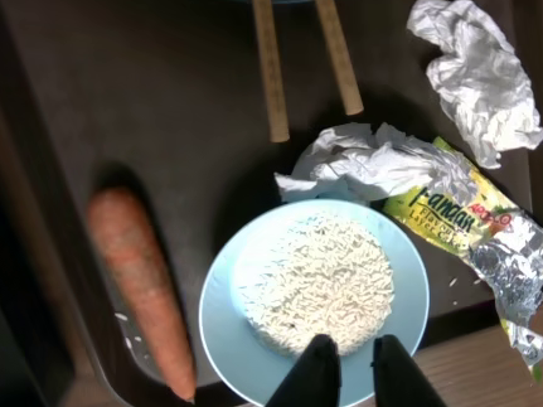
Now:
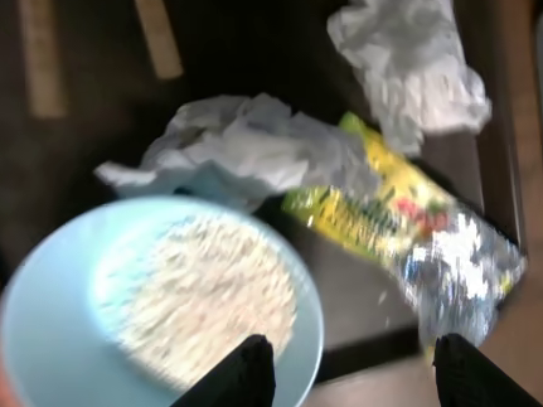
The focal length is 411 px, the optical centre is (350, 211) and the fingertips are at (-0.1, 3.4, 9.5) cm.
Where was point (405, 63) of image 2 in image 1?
[492, 102]
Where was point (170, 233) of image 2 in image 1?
[297, 229]
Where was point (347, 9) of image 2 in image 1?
[443, 59]
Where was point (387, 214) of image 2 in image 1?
[463, 216]
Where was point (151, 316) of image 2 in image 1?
[279, 297]
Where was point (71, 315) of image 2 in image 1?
[219, 295]
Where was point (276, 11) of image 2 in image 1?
[387, 58]
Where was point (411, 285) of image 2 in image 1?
[480, 272]
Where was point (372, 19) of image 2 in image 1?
[462, 67]
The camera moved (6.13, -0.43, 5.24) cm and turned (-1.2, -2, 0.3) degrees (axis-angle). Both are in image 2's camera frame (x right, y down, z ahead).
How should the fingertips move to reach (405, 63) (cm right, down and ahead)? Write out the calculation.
Same point in image 1: (492, 102)
Lens distortion: small
Without the rotation = (492, 102) rotated by (1.2, 2, -0.3) degrees = (509, 90)
Parallax in x = 509 - 405 = 104 px
Pixels from centre = 509 - 350 = 159 px
Depth = (focal length × move right - pixels from centre × move ahead) / parallax = (411 × 6.13 - 159 × 5.24) / 104 = (2519.43 - 833.16) / 104 = 1686.27 / 104 = 16.2 cm
Right of the camera = (x - centre x) × depth / focal length = (405 - 350) × 16.2 / 411 = 2.2 cm
Down from the camera = (y - centre y) × depth / focal length = (63 - 211) × 16.2 / 411 = -5.8 cm
From the fingertips = (right, down, depth) - fingertips = (2.2, -5.8, 16.2) - (-0.1, 3.4, 9.5) = (2.3, -9.2, 6.7) cm
Between the fingers? no
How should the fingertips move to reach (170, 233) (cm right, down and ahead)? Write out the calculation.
Same point in image 1: (297, 229)
Lens distortion: small
Without the rotation = (297, 229) rotated by (1.2, 2, -0.3) degrees = (312, 221)
Parallax in x = 312 - 170 = 142 px
Pixels from centre = 312 - 350 = -38 px
Depth = (focal length × move right - pixels from centre × move ahead) / parallax = (411 × 6.13 - (-38) × 5.24) / 142 = (2519.43 - (-199.12)) / 142 = 2718.55 / 142 = 19.1 cm
Right of the camera = (x - centre x) × depth / focal length = (170 - 350) × 19.1 / 411 = -8.4 cm
Down from the camera = (y - centre y) × depth / focal length = (233 - 211) × 19.1 / 411 = 1.0 cm
From the fingertips = (right, down, depth) - fingertips = (-8.4, 1.0, 19.1) - (-0.1, 3.4, 9.5) = (-8.3, -2.4, 9.6) cm
Between the fingers? no
